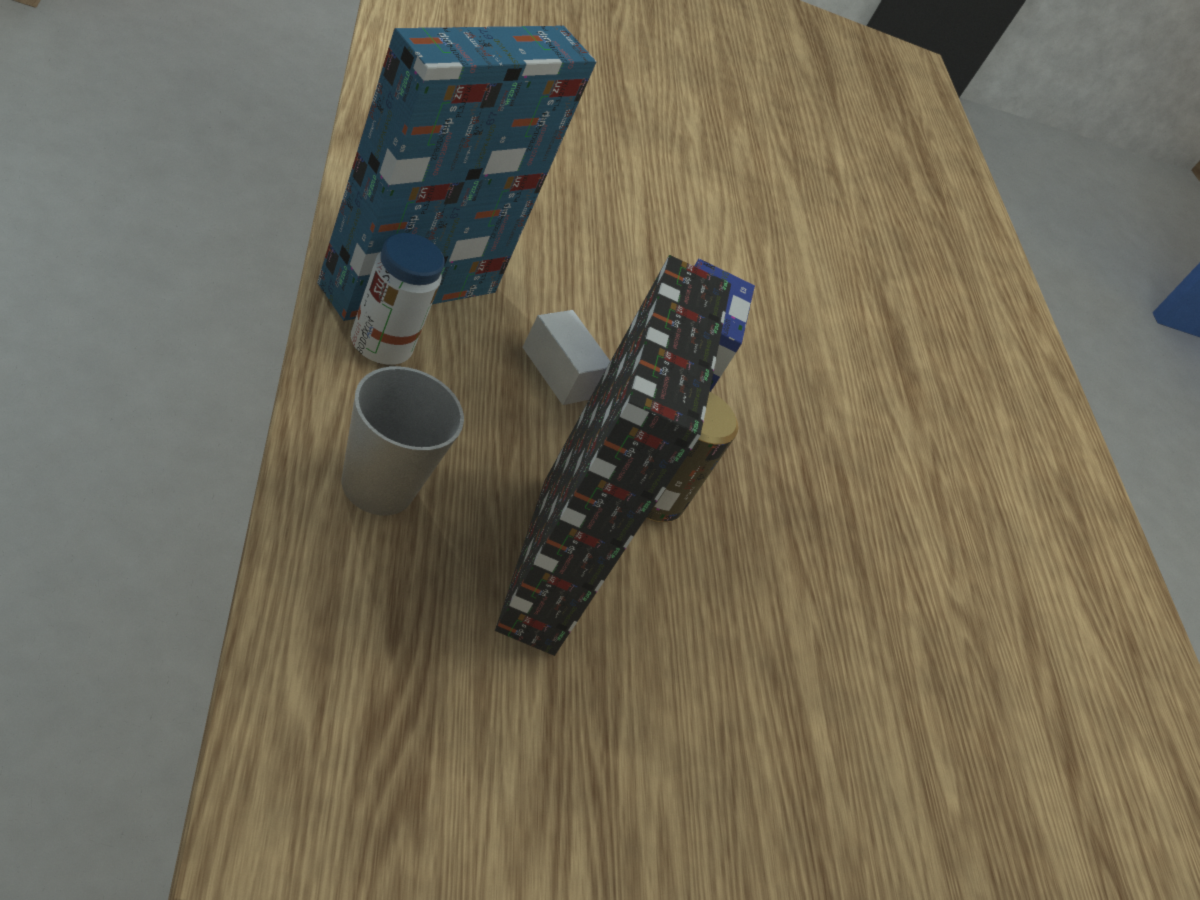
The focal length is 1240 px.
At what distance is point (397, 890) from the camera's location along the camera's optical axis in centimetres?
83.4

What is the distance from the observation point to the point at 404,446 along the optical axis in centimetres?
96.0

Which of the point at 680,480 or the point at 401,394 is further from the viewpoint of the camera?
the point at 680,480

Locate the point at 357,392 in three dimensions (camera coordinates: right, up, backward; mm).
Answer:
(-192, 46, -979)

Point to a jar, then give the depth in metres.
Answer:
(397, 298), 1.093 metres

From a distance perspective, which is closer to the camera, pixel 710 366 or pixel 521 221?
pixel 710 366

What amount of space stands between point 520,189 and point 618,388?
35.6cm

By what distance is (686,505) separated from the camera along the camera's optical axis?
3.787 feet

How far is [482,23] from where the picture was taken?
5.426 ft

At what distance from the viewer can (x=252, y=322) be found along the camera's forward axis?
2.11m

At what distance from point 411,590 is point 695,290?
0.33 meters

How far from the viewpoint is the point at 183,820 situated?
1511 mm

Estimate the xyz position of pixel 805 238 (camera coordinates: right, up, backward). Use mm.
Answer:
(267, 275, -1609)

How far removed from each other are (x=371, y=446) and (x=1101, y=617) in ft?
2.69

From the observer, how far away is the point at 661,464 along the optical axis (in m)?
0.85

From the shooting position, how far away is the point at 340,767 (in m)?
0.88

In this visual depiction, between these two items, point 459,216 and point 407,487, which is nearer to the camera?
point 407,487

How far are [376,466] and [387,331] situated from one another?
0.597ft
